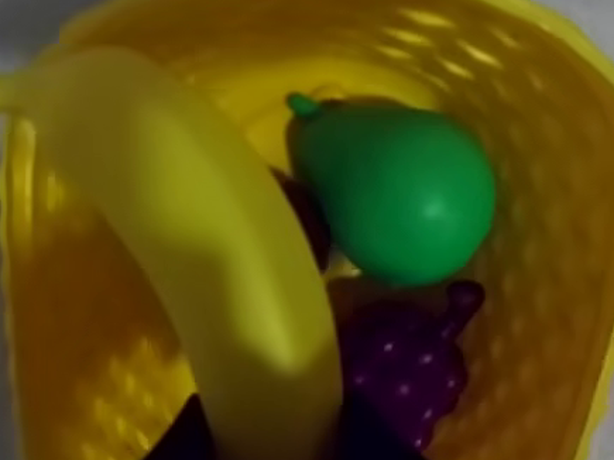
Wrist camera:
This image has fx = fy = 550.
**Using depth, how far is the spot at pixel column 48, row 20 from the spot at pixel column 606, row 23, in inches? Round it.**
Straight line: 11 in.

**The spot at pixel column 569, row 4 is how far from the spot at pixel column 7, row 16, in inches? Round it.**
roughly 11 in

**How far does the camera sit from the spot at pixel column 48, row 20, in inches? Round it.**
I'd say 9 in.

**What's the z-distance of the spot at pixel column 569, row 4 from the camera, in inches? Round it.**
The camera is 9 in from the spot at pixel column 569, row 4.

